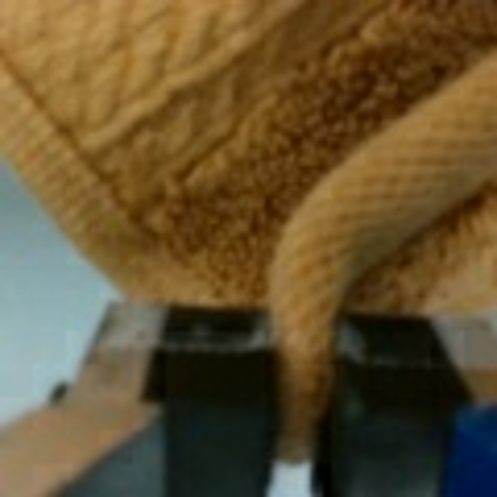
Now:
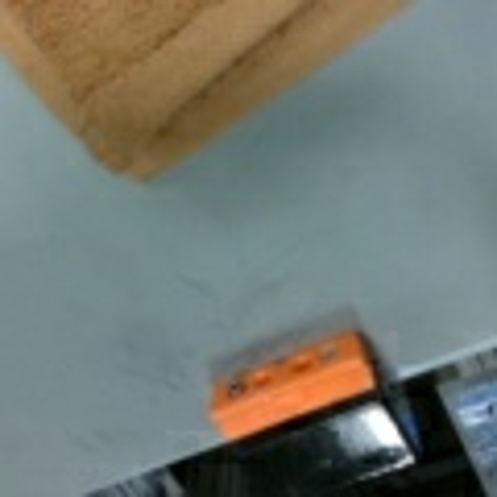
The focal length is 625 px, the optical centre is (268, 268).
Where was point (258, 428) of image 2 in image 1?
out of view
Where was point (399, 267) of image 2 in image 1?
out of view
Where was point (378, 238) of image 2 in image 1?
out of view
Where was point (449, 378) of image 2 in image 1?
out of view
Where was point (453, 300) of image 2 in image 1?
out of view
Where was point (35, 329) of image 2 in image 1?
out of view
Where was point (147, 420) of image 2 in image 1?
out of view
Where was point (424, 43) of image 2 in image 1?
out of view
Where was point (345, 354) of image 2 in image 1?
out of view
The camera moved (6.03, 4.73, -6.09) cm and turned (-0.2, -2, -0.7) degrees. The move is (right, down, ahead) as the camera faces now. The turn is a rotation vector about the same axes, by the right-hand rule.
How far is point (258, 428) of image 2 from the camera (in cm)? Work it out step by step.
In image 1: out of view, so can't triangulate
Depth by eye ~ 21.5 cm
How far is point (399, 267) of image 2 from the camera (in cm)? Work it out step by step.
In image 1: out of view, so can't triangulate
Depth by eye ~ 20.2 cm
